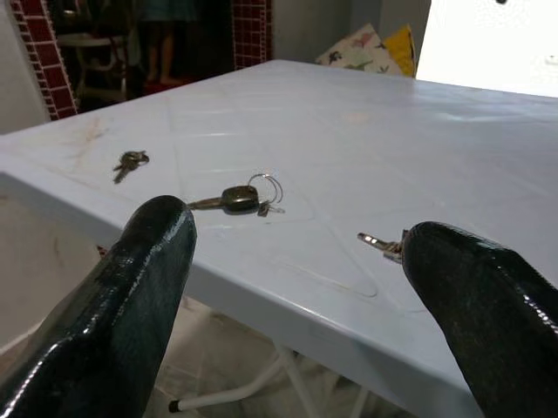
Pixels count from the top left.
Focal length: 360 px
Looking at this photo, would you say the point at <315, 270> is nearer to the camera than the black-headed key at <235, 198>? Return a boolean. true
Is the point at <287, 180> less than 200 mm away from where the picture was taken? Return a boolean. false
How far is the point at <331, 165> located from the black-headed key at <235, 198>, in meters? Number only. 0.133
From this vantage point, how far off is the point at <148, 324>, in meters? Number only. 0.070
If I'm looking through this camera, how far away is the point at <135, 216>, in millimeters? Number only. 88
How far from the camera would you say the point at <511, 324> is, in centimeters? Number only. 6.5
